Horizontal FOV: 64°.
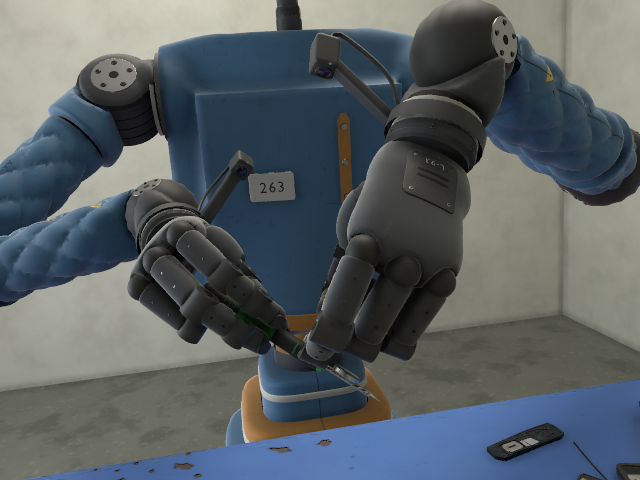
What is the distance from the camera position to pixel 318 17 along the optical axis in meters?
2.343

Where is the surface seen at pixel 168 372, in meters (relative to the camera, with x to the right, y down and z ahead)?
(-0.724, 0.633, 2.450)

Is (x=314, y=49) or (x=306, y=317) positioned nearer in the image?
(x=314, y=49)

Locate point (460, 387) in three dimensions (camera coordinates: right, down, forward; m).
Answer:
(0.573, 0.602, 2.091)

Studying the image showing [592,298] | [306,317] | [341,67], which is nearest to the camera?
[341,67]

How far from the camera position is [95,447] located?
1853mm

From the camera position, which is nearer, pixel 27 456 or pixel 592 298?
pixel 27 456

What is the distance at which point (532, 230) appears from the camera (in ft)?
8.879

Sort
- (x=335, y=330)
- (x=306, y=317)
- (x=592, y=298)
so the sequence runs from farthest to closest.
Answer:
(x=592, y=298) > (x=306, y=317) > (x=335, y=330)

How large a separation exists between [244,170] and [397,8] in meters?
2.213

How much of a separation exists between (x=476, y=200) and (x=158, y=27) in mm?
1715

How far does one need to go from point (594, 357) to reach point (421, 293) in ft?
7.736

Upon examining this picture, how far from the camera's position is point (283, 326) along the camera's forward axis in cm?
34.5

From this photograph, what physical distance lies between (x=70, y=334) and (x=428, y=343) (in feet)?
5.629

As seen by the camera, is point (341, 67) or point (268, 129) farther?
point (268, 129)

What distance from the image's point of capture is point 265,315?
32.7cm

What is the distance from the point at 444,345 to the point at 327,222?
194.4 cm

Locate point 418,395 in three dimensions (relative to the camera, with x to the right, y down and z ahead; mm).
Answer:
(394, 622, 2052)

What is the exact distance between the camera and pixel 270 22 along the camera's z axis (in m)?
2.311

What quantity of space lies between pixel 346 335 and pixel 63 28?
7.886ft

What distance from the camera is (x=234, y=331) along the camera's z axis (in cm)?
31.6

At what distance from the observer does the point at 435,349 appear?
2483mm

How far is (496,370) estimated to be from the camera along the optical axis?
2216mm
